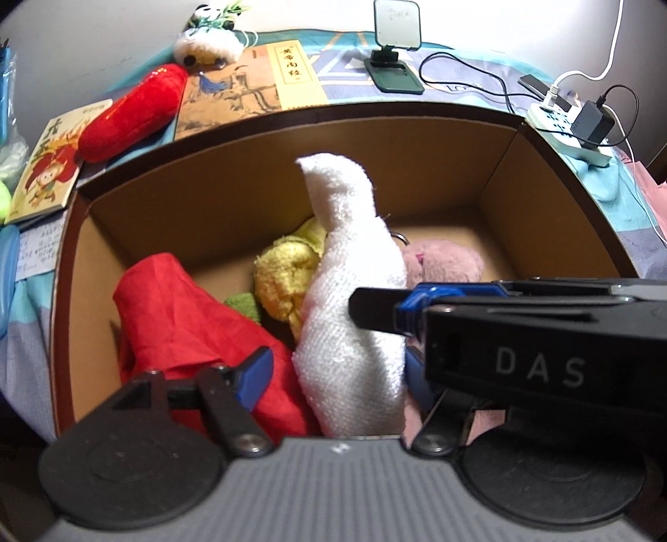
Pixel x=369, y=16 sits 38.0cm from the camera.
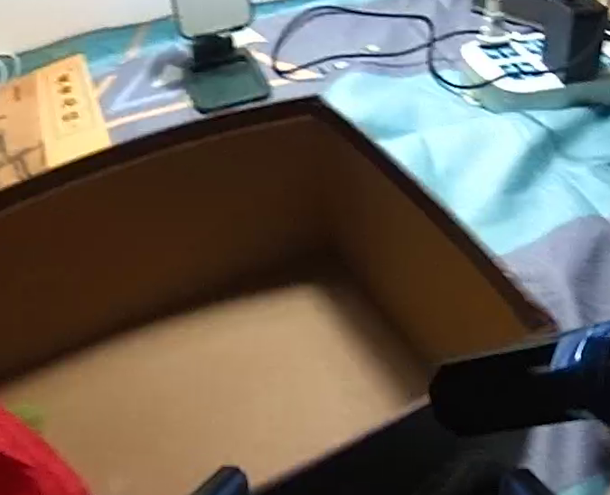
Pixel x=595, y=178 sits 46.1cm from the camera.
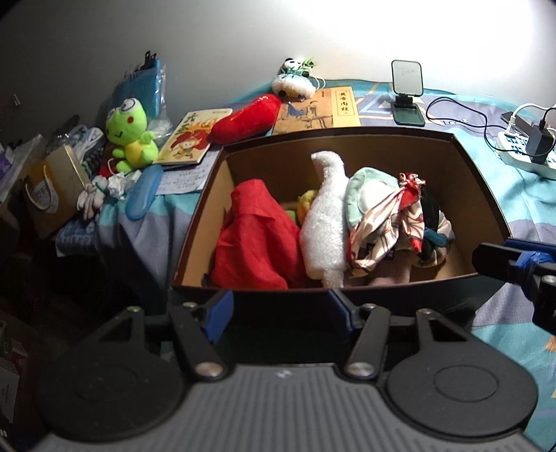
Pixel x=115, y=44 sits 50.2cm from the camera.
